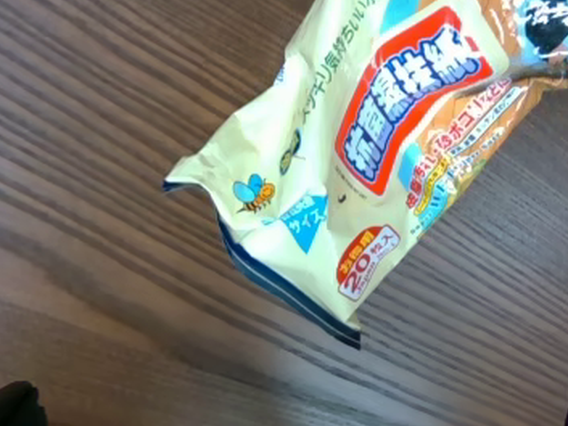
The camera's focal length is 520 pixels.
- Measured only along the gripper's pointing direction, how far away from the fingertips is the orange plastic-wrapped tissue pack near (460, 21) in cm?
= 15.1
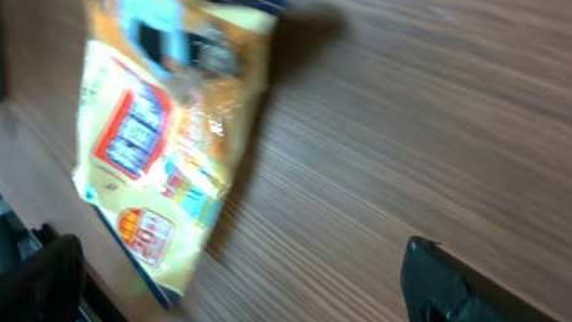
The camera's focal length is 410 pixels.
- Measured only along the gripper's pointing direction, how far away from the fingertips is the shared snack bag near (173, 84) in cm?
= 10.8
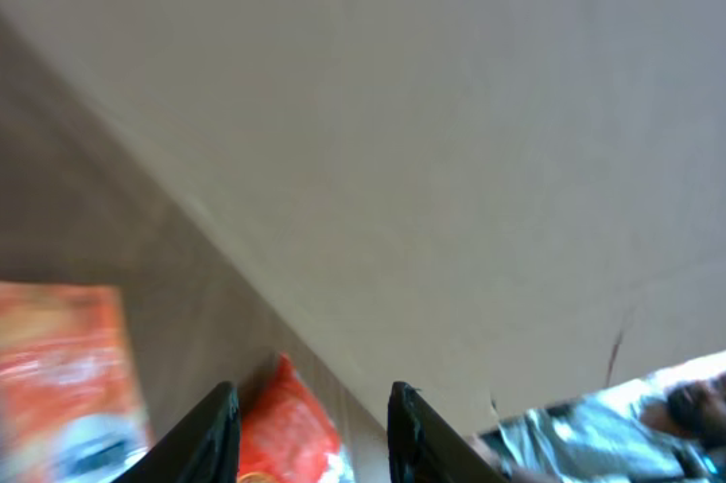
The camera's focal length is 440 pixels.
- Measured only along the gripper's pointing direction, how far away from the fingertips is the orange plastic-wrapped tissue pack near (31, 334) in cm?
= 4.3
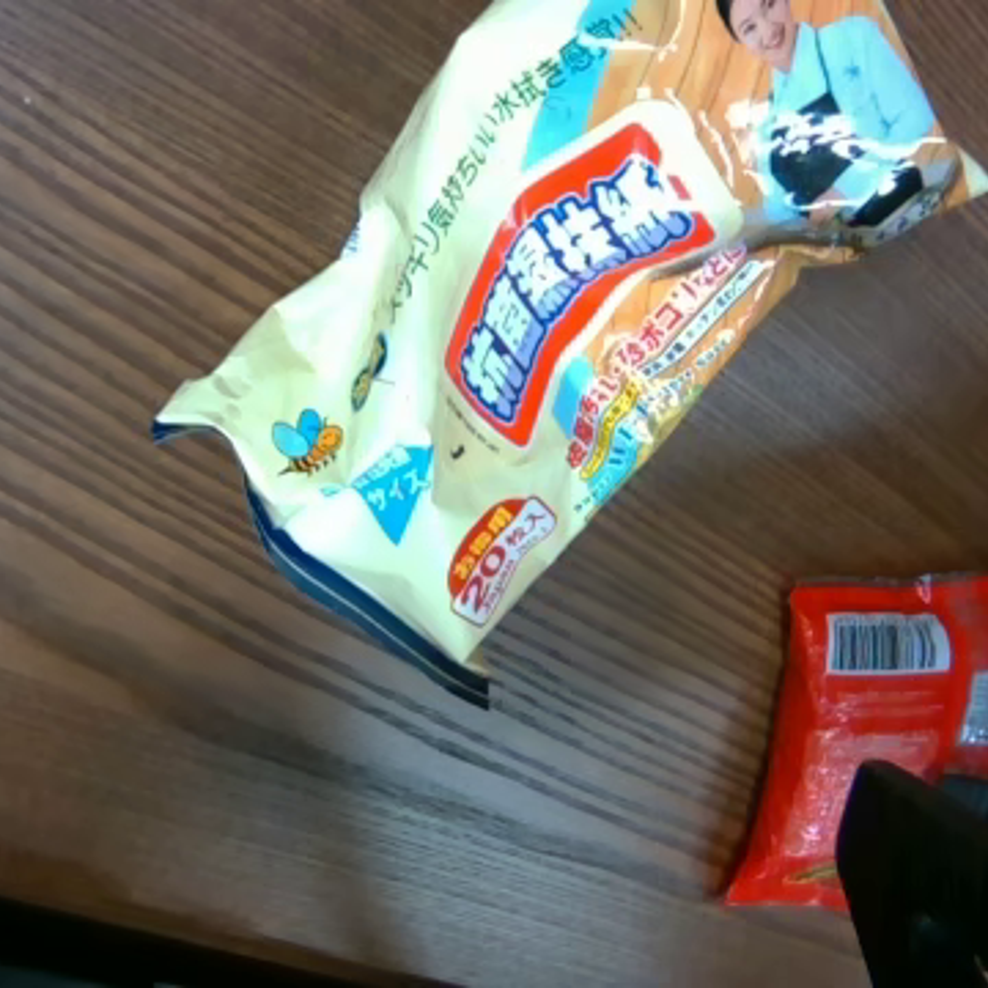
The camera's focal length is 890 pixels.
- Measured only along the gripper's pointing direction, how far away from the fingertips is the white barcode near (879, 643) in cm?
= 19.6
